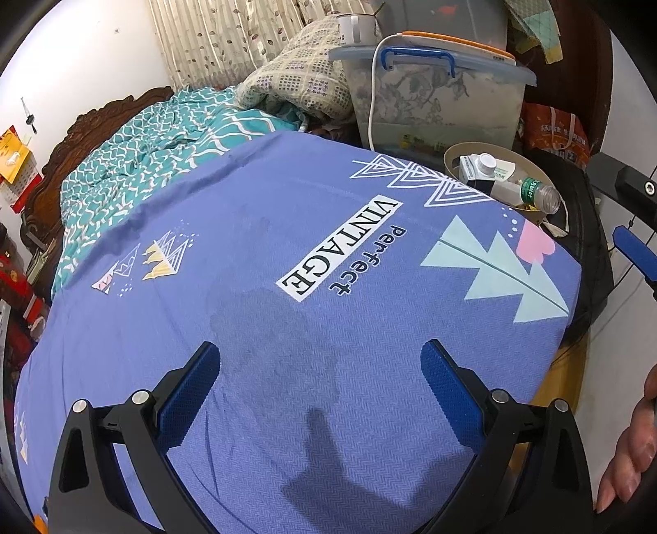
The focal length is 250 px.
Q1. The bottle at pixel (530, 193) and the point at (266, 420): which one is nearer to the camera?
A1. Of the bottle at pixel (530, 193) and the point at (266, 420), the lower depth value goes to the point at (266, 420).

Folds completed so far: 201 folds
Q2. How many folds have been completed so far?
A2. So far, 201 folds have been completed.

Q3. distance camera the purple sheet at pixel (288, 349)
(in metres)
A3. The purple sheet at pixel (288, 349) sits 0.200 m from the camera.

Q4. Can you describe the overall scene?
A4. A bedroom is seen from above an ironing board-like surface draped with a printed cloth, with two black gripper jaws reaching in from the bottom. Behind it are a carved wooden headboard, patterned bedding, and storage bins. Part of a person's hand shows at the right edge.

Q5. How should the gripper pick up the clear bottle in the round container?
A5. Close the jaws gently around the bottle's body and lift slowly so it isn't crushed and the items beside it aren't knocked over.

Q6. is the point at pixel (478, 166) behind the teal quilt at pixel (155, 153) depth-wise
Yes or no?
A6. no

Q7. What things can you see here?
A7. I can see a blue-purple printed cloth, a teal patterned quilt, a wooden headboard, a pillow, a curtain, clear plastic bins, a mug, and a round container holding bottles.

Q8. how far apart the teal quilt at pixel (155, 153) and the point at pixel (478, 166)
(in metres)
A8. Straight-line distance, the teal quilt at pixel (155, 153) to the point at pixel (478, 166): 1.225 m.

